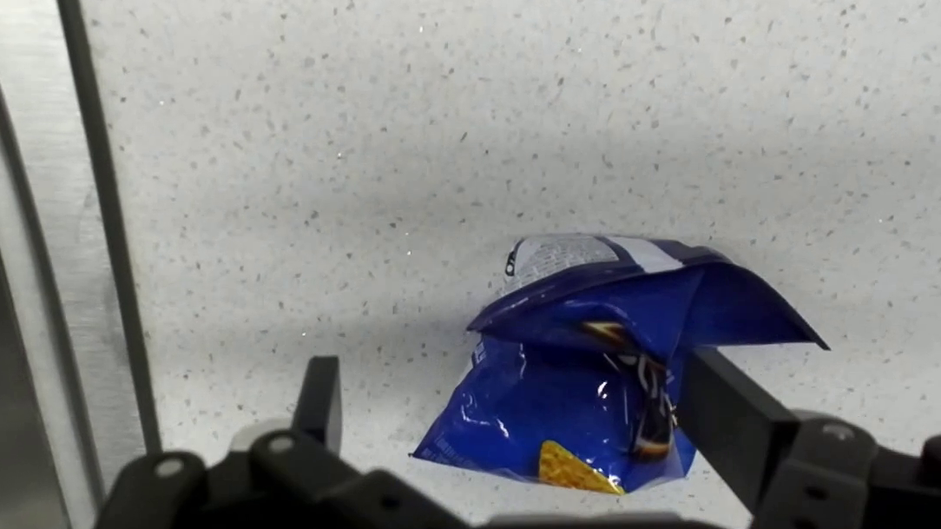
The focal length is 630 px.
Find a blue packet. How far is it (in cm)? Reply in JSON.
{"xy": [561, 415], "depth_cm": 23.5}
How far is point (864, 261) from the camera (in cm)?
27.5
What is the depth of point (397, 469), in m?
0.30
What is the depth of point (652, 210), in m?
0.26
